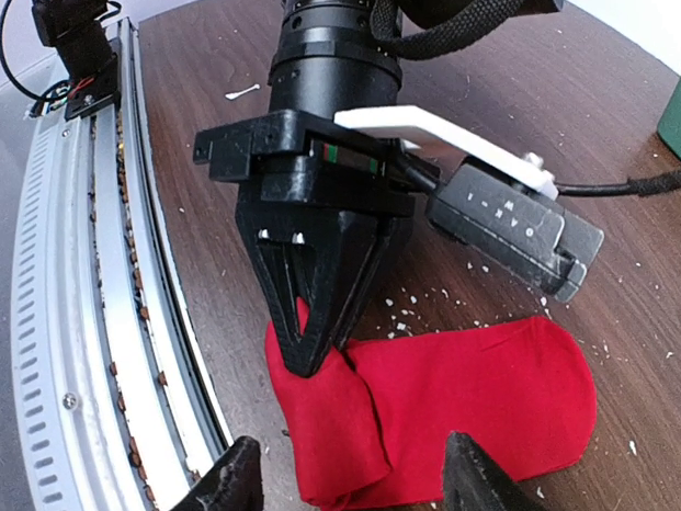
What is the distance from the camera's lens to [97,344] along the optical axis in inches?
7.45

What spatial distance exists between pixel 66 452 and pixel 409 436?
0.620ft

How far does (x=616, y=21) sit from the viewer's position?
1.417 feet

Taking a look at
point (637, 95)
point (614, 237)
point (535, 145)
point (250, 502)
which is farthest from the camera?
point (637, 95)

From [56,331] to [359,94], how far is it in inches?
9.03

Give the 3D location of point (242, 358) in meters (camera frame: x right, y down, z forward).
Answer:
(-0.051, 0.054, 0.186)

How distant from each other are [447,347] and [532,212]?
99 millimetres

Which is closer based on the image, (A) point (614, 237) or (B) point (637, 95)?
(A) point (614, 237)

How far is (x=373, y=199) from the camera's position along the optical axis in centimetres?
13.4

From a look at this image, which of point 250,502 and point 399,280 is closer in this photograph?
point 250,502

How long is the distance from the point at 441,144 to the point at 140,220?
21.5cm

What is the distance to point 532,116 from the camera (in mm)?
282

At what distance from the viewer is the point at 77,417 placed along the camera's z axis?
163 millimetres

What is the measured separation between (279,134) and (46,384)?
210 mm

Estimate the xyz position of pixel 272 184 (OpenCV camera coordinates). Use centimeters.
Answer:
(-2.1, -2.2, 11.5)

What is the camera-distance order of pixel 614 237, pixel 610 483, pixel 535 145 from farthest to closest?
pixel 535 145
pixel 614 237
pixel 610 483

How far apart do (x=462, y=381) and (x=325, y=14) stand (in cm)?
17.5

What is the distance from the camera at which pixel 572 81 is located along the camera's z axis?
31.9cm

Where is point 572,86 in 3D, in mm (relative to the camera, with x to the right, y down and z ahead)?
(246, -180, 314)

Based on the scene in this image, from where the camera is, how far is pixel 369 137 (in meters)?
0.131

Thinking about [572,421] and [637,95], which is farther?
[637,95]

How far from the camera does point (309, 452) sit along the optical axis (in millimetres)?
136

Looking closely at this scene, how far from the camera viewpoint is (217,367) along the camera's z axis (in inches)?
7.22
